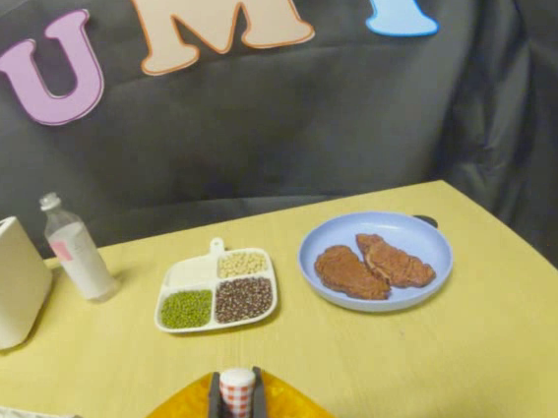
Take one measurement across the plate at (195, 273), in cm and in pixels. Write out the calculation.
True size ≈ 16.1 cm
Edges: (159, 291), (274, 276)
Apparent size = sqrt((274 - 159)^2 + (291 - 276)^2) = 116 px
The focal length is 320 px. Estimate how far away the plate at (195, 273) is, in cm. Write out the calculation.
Distance = focal length * true size / apparent size = 320 * 16.1 / 116 = 44.4 cm
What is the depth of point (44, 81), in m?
0.56
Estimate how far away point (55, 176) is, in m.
0.71
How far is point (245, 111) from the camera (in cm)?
61.1
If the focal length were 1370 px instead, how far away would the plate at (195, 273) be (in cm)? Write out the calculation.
Distance = focal length * true size / apparent size = 1370 * 16.1 / 116 = 190.1 cm
